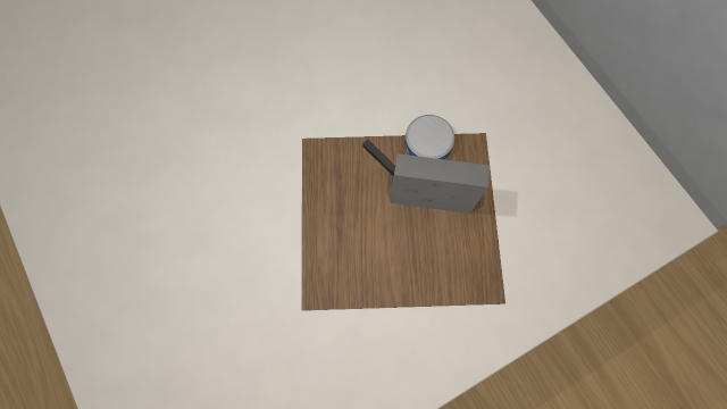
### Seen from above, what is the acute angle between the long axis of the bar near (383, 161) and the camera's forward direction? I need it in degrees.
44

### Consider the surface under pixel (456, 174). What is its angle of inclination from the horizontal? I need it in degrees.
0

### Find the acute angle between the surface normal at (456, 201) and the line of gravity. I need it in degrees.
90

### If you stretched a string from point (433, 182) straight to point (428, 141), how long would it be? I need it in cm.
14.1

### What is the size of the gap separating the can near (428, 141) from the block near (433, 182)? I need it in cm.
4.3

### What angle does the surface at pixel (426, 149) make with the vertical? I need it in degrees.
88

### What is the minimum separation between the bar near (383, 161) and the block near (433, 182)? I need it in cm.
1.1

